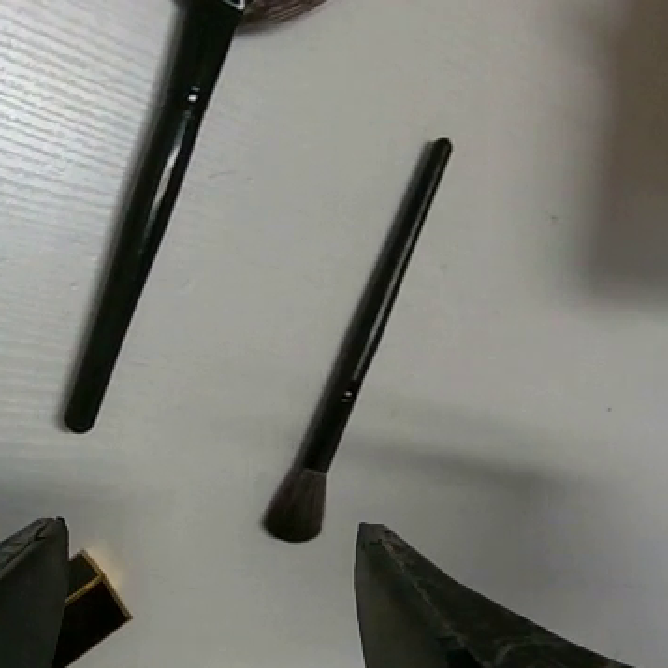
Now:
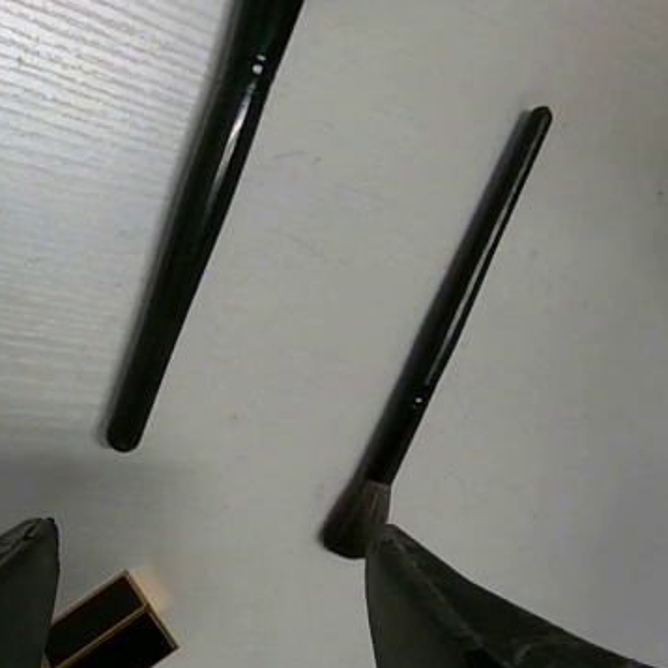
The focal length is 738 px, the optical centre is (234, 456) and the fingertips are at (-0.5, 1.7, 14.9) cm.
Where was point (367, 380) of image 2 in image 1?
[300, 376]
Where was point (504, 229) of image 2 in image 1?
[415, 242]
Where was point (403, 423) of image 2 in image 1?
[334, 415]
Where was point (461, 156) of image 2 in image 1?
[374, 179]
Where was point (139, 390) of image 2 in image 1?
[93, 375]
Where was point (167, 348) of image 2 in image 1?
[117, 339]
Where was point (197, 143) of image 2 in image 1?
[141, 161]
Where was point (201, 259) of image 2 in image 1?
[146, 260]
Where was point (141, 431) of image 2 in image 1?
[95, 414]
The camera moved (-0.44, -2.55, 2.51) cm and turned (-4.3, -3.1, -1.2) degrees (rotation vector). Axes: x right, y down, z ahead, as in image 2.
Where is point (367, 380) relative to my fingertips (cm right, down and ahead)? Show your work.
In image 1: (300, 376)
Lens distortion: small
With the camera's turn undone = (300, 376) rotated by (4.3, 3.1, 1.2) degrees = (344, 321)
Shift in y = 321 - 380 = -59 px
Pixels from centre = 321 - 456 = -135 px
Depth = (focal length * move down - pixels from centre * move ahead) / shift = (738 * (-2.55) - (-135) * 2.51) / (-59) = (-1881.9 - (-338.85)) / (-59) = -1543.05 / (-59) = 26.2 cm
Right of the camera = (x - centre x) * depth / focal length = (367 - 234) * 26.2 / 738 = 4.7 cm
Down from the camera = (y - centre y) * depth / focal length = (380 - 456) * 26.2 / 738 = -2.7 cm
From the fingertips = (right, down, depth) - fingertips = (4.7, -2.7, 26.2) - (-0.5, 1.7, 14.9) = (5.2, -4.4, 11.3) cm
Would closing now pinch that exact spot? no
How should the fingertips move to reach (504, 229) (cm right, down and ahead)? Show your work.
In image 1: (415, 242)
Lens distortion: small
With the camera's turn undone = (415, 242) rotated by (4.3, 3.1, 1.2) degrees = (468, 181)
Shift in y = 181 - 229 = -48 px
Pixels from centre = 181 - 456 = -275 px
Depth = (focal length * move down - pixels from centre * move ahead) / shift = (738 * (-2.55) - (-275) * 2.51) / (-48) = (-1881.9 - (-690.25)) / (-48) = -1191.65 / (-48) = 24.8 cm
Right of the camera = (x - centre x) * depth / focal length = (504 - 234) * 24.8 / 738 = 9.1 cm
Down from the camera = (y - centre y) * depth / focal length = (229 - 456) * 24.8 / 738 = -7.6 cm
From the fingertips = (right, down, depth) - fingertips = (9.1, -7.6, 24.8) - (-0.5, 1.7, 14.9) = (9.6, -9.3, 9.9) cm
Would closing now pinch that exact spot? no
